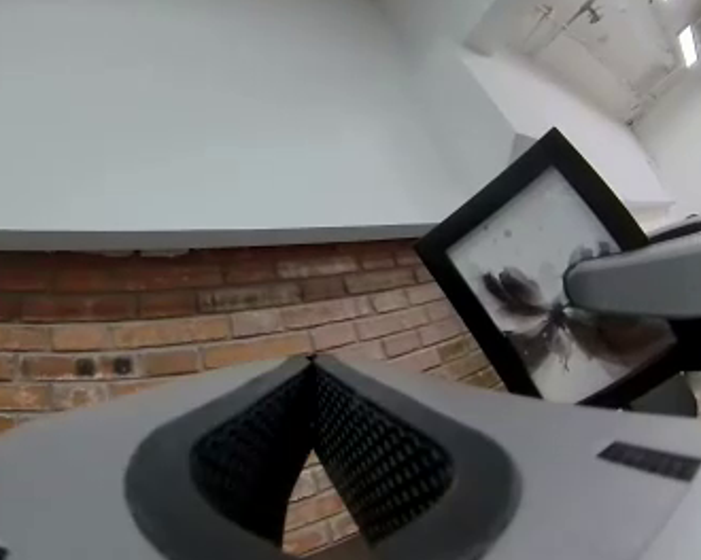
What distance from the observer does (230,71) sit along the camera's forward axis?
0.727 m

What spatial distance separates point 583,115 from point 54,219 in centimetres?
380.0

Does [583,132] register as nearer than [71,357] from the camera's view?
No

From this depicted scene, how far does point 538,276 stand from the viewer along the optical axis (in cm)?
18.2

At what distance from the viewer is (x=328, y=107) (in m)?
0.861

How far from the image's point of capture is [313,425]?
0.372 feet

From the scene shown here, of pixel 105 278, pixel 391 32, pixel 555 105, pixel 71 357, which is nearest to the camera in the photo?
pixel 71 357

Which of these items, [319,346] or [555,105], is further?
[555,105]

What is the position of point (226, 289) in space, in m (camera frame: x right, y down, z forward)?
(-0.275, 0.029, 0.694)

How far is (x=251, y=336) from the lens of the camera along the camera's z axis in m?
0.694

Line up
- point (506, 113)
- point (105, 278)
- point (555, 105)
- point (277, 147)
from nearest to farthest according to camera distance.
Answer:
point (105, 278) → point (277, 147) → point (506, 113) → point (555, 105)

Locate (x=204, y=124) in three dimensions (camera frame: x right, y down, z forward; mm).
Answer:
(-344, -358, 640)

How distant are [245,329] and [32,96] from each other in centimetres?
73.3

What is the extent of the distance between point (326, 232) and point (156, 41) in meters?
0.740

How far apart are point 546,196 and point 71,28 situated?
113.0cm

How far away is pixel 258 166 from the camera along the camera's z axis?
0.676 metres

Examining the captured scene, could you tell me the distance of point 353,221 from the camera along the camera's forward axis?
0.756 m

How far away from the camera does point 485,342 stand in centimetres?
20.3

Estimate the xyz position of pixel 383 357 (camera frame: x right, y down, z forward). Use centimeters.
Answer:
(8.4, 19.7, 83.6)

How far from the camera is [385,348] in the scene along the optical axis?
2.775ft

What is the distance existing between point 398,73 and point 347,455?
4.600 ft

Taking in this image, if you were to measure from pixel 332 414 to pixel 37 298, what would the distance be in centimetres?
71.9

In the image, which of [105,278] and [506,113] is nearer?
[105,278]
